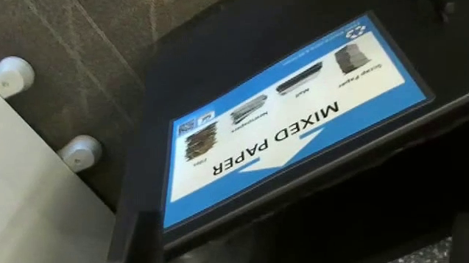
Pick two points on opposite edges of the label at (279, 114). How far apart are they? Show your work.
Physical span ≈ 28.2 cm
Opposite edges: (169, 169), (397, 56)
Span in pixels = √((397 − 169)² + (169 − 56)²) = 254 px
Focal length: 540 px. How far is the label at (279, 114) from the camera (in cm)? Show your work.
Distance from the camera = focal length × physical span ÷ span in pixels = 540 × 28.2 ÷ 254 = 60.0 cm
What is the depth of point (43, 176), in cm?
118.0
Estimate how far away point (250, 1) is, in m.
0.94
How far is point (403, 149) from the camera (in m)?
0.47
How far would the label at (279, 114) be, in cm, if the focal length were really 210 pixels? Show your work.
Distance from the camera = focal length × physical span ÷ span in pixels = 210 × 28.2 ÷ 254 = 23.3 cm
